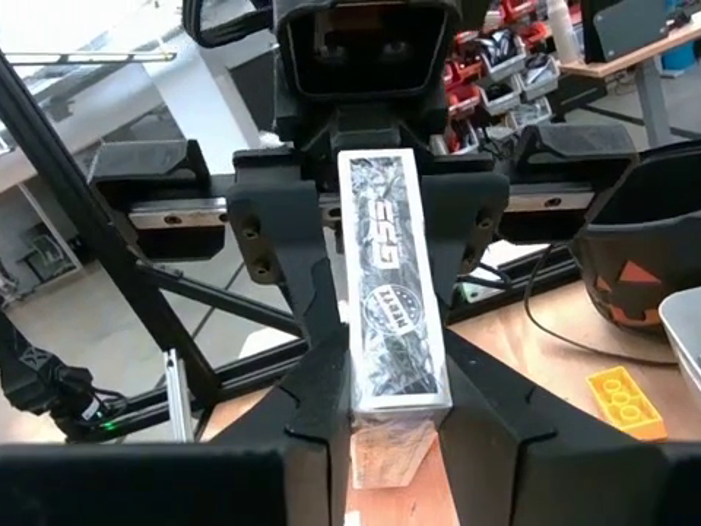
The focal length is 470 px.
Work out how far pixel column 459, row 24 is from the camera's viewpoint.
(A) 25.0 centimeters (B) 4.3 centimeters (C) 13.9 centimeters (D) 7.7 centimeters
(C) 13.9 centimeters

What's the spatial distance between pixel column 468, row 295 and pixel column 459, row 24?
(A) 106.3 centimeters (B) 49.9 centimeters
(B) 49.9 centimeters

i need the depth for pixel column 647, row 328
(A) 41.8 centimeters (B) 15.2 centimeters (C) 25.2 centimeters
(A) 41.8 centimeters

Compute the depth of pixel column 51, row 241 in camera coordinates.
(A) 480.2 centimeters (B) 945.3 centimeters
(A) 480.2 centimeters

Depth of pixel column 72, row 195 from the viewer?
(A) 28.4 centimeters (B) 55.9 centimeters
(B) 55.9 centimeters

